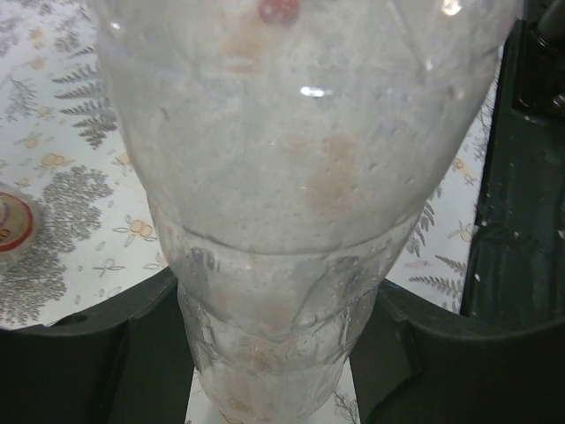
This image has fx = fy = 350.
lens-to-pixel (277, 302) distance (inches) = 3
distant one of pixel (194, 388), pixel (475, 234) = pixel (475, 234)
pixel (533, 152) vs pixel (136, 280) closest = pixel (136, 280)
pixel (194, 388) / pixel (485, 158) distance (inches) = 11
